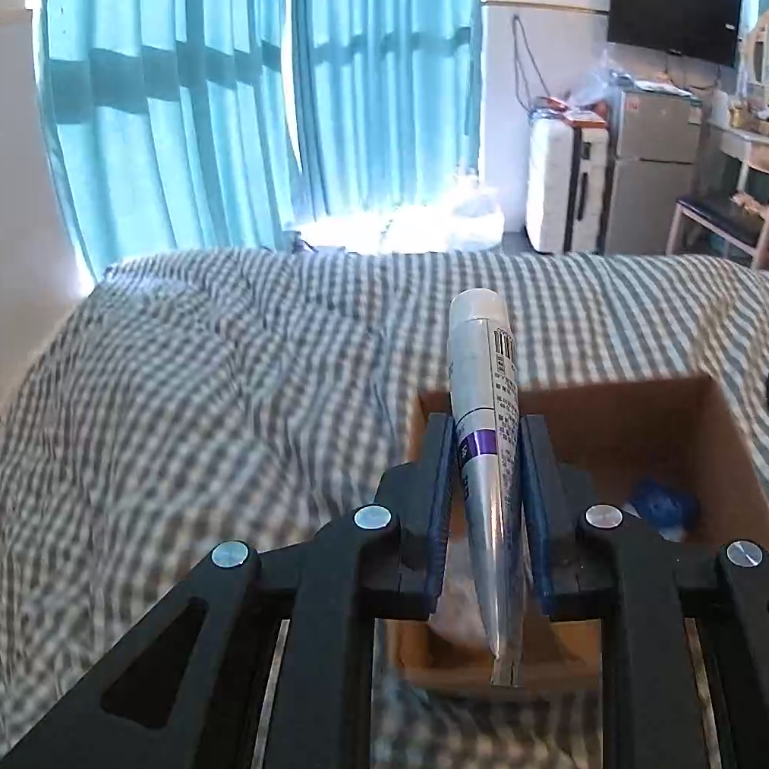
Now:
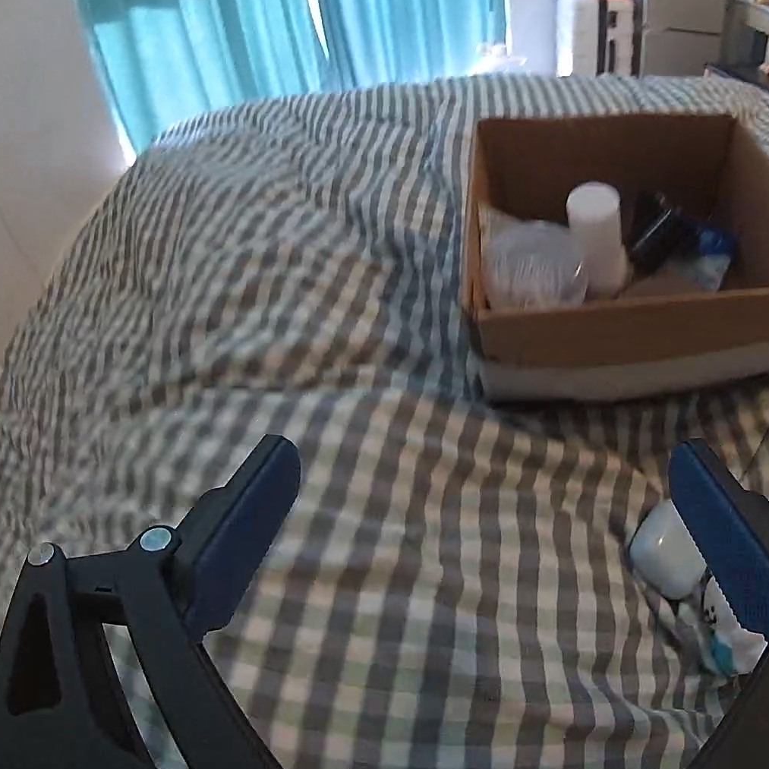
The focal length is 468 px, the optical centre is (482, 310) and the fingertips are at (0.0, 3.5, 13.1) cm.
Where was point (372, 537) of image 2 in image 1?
out of view
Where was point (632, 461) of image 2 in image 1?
[561, 742]
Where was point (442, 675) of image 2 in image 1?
out of view
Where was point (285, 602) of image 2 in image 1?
out of view
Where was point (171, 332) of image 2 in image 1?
[111, 590]
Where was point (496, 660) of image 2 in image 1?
out of view
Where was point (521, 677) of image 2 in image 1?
out of view
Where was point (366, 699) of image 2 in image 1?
out of view
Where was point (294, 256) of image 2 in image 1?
[226, 530]
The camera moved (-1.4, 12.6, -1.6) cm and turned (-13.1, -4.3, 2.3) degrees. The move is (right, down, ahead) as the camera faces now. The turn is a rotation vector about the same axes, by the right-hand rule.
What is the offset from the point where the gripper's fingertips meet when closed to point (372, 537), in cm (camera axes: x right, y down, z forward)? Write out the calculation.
In image 1: out of view, so can't triangulate
Depth ≈ 16.4 cm
Right of the camera ≈ -4.3 cm
Down from the camera ≈ 8.9 cm
Offset = (right, down, depth) - fingertips = (-4.3, 8.9, 16.4) - (0.0, 3.5, 13.1) = (-4.3, 5.4, 3.3) cm
Is that point where the fingertips would close? no
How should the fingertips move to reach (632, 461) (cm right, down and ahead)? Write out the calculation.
In image 1: (561, 742)
Lens distortion: too large to triangulate
Depth ≈ 26.9 cm
Right of the camera ≈ 9.3 cm
Down from the camera ≈ 9.3 cm
Offset = (right, down, depth) - fingertips = (9.3, 9.3, 26.9) - (0.0, 3.5, 13.1) = (9.3, 5.8, 13.8) cm
Is that point where the fingertips would close? no
